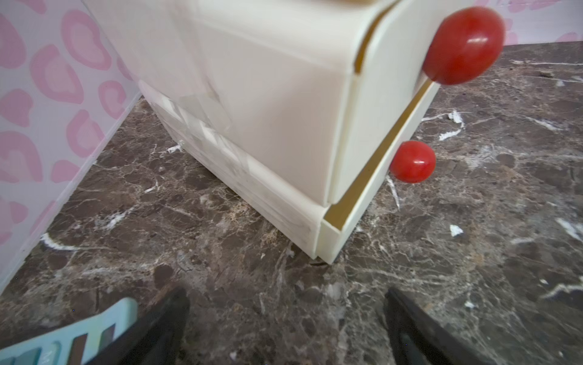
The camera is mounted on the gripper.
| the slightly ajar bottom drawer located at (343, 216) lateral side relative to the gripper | Right |
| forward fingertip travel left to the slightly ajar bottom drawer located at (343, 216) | 0.021 meters |
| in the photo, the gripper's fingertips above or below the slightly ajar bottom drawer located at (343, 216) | Below |
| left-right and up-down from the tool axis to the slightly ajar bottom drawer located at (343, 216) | Right by 0.029 meters; up by 0.028 meters |
